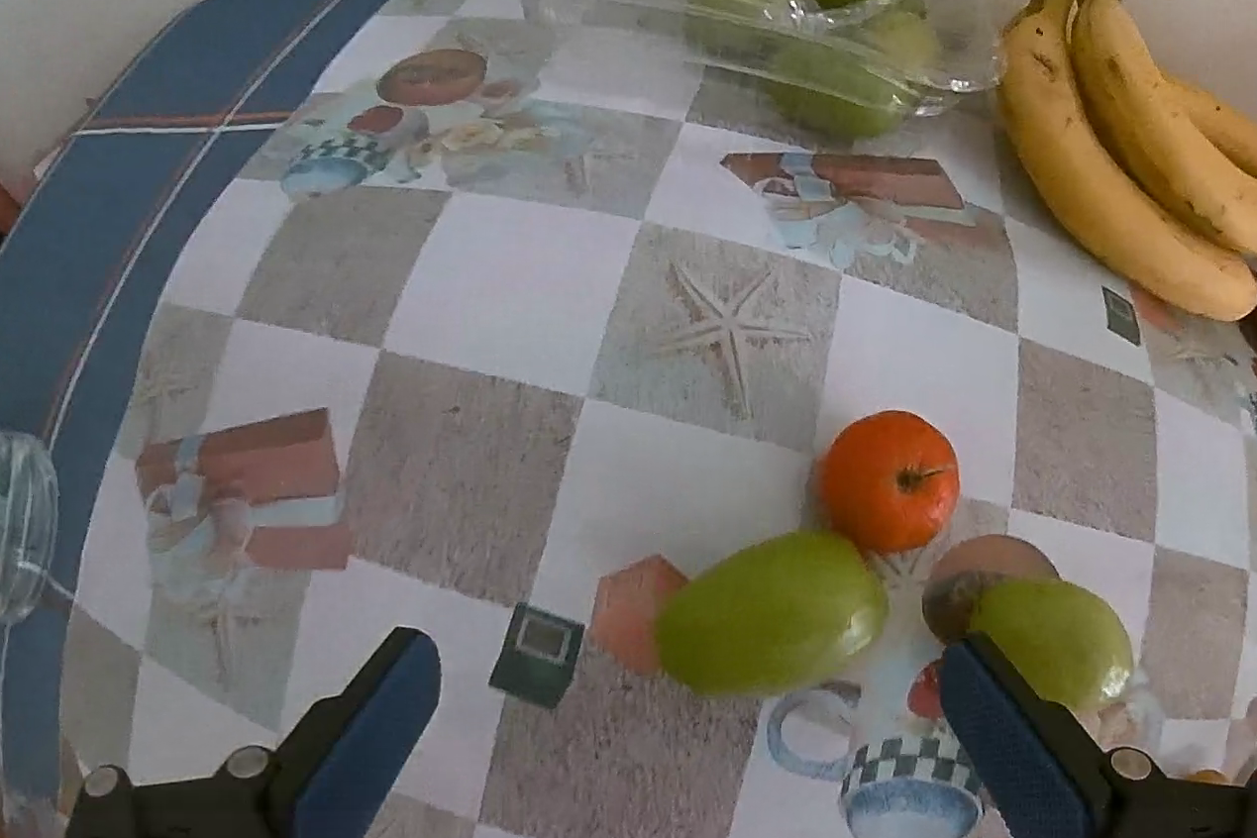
The direct distance between the green pear seen at column 787, row 608 and the orange seen at column 887, row 478 works out to 41 mm.
The estimate for the length of the green pear seen at column 787, row 608 is 54 mm.
